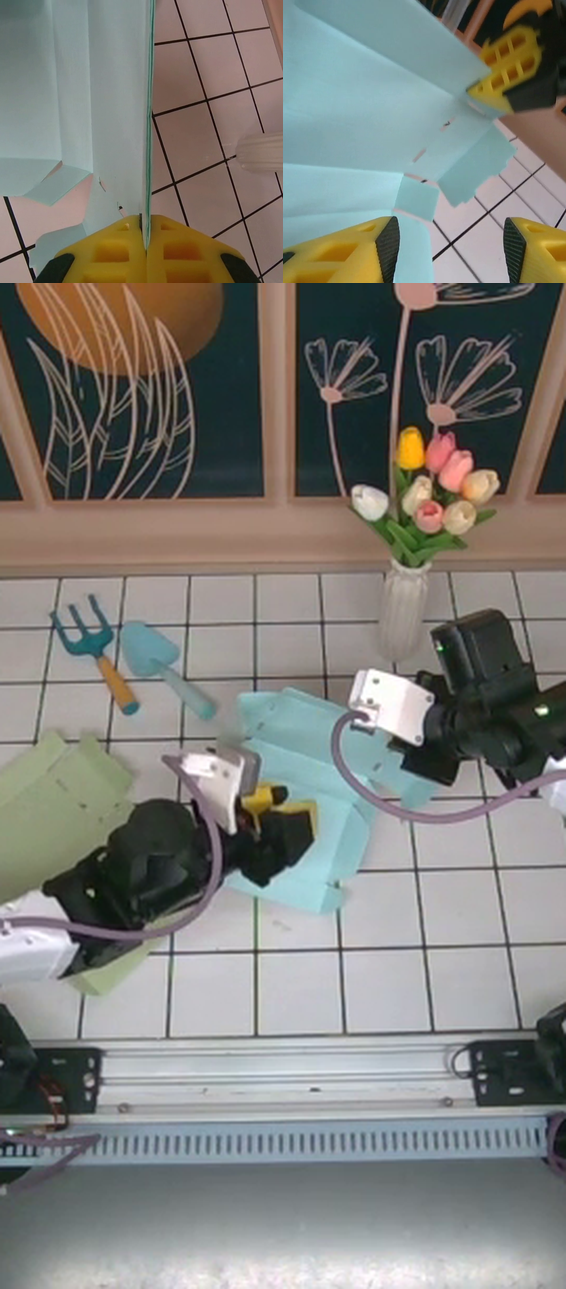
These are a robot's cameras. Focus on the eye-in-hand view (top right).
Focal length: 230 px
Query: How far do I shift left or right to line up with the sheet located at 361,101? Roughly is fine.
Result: Left: 6 cm
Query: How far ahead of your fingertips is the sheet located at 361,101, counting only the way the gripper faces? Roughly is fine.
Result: 8 cm
